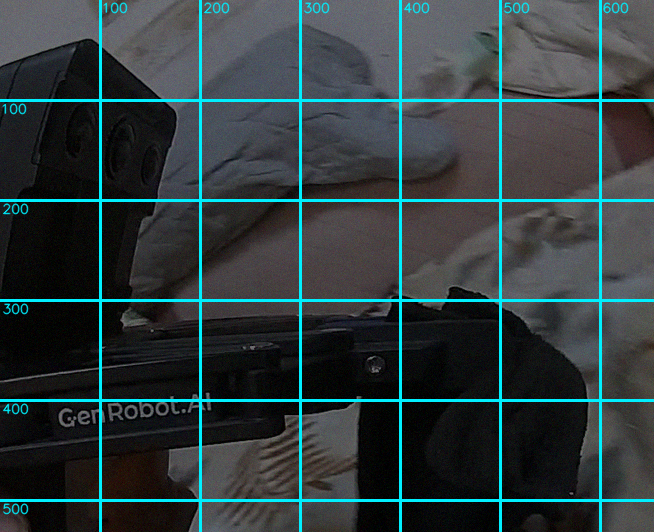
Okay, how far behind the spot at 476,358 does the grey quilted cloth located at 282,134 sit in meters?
Around 0.521 meters
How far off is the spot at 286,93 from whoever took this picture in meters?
Around 0.666 meters
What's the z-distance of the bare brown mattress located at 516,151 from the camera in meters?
Around 0.623 meters
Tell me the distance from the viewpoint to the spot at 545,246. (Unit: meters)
Around 0.502 meters
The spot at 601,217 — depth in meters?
Around 0.499 meters
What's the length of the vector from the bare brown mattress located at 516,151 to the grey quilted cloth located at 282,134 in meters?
Around 0.275 meters
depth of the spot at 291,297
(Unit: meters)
Around 0.734 meters
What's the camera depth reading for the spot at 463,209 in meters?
Around 0.649 meters
